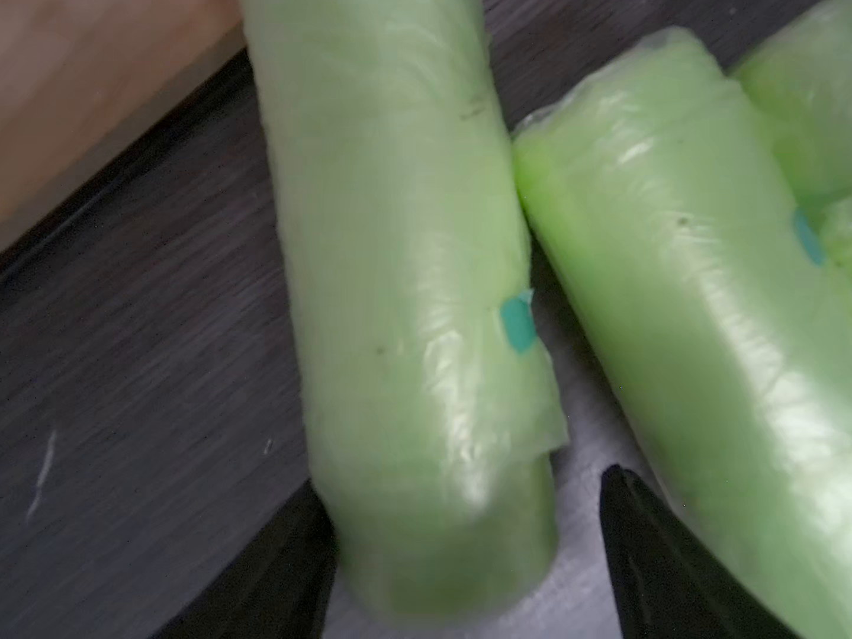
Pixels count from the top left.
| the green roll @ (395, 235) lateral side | left |
